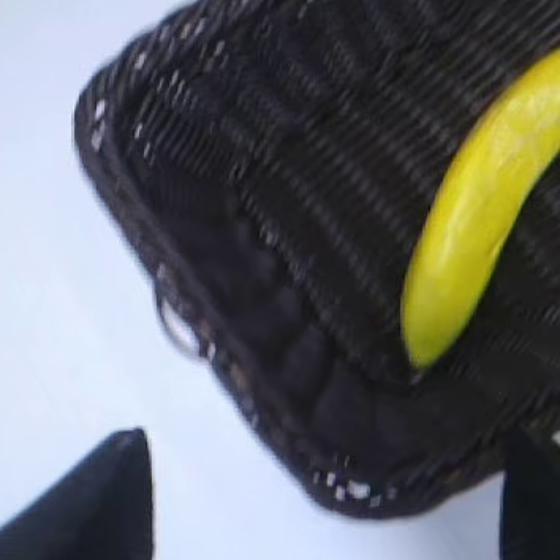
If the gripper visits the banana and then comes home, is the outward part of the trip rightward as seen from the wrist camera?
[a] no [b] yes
[b] yes
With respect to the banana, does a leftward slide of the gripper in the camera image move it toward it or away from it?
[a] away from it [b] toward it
[a] away from it
